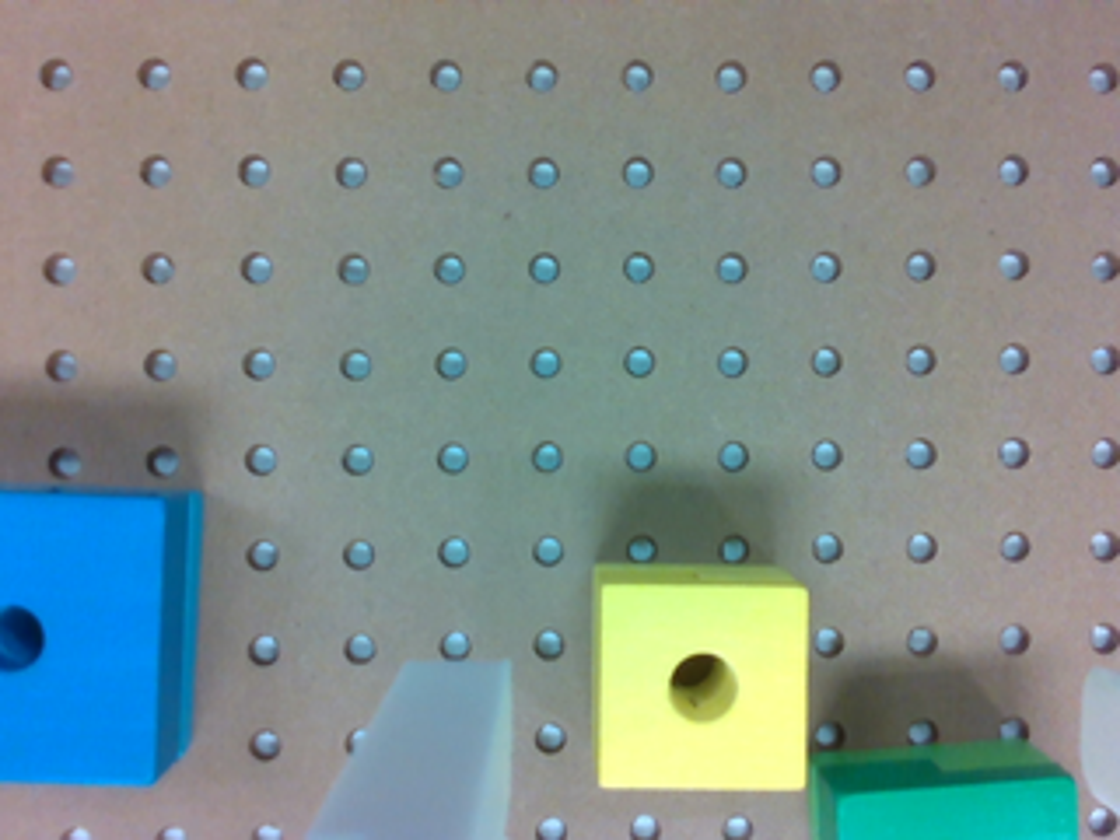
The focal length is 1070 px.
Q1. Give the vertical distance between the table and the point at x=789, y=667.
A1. 3.0 centimeters.

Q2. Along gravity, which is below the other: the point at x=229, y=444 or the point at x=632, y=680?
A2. The point at x=229, y=444.

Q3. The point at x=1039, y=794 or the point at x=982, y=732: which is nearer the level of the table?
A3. The point at x=982, y=732.

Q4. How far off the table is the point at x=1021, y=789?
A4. 2.8 centimeters.

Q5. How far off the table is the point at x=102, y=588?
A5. 2.9 centimeters.

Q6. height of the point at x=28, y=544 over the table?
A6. 2.9 centimeters.

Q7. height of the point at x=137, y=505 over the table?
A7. 2.9 centimeters.

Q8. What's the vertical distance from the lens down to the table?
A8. 28.0 centimeters.

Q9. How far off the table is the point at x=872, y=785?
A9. 2.2 centimeters.

